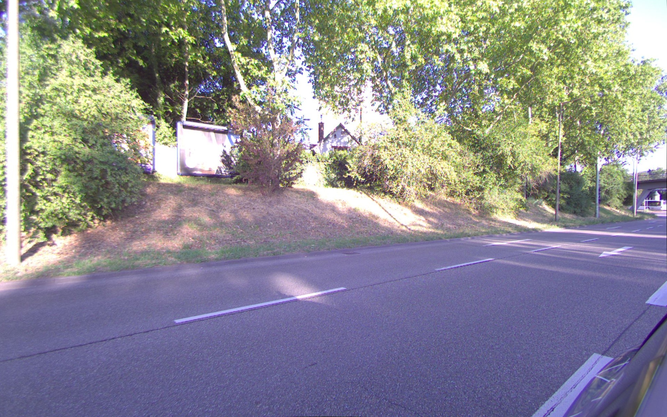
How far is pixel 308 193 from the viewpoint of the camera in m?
18.1

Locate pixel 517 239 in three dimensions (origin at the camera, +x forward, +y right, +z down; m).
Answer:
(15.81, 8.65, 1.52)

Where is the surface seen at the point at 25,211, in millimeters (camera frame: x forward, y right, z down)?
(8300, -7313, 151)

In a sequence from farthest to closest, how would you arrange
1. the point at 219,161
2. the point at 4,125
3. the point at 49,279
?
the point at 219,161 → the point at 4,125 → the point at 49,279

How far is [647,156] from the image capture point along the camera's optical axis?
196ft

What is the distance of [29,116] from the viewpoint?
27.5 feet

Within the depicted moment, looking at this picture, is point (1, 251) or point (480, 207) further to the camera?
point (480, 207)

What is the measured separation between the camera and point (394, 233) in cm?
1531

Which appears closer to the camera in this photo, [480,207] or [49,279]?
[49,279]

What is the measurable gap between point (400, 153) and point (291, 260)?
466 inches

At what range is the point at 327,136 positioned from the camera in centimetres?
3504

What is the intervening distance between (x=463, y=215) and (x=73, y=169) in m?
21.3

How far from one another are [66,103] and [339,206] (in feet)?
39.2

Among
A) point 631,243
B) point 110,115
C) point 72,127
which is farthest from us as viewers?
point 631,243

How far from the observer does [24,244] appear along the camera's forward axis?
8.51 metres

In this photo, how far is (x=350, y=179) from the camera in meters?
26.8

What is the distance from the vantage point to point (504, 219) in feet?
81.9

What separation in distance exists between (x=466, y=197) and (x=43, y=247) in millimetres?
24944

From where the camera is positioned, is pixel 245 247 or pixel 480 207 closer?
pixel 245 247

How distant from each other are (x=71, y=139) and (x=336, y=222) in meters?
9.91

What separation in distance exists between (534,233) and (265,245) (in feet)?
51.2

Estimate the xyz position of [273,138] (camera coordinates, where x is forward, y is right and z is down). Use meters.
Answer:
(16.06, -2.61, -2.95)

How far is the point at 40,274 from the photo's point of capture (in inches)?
263
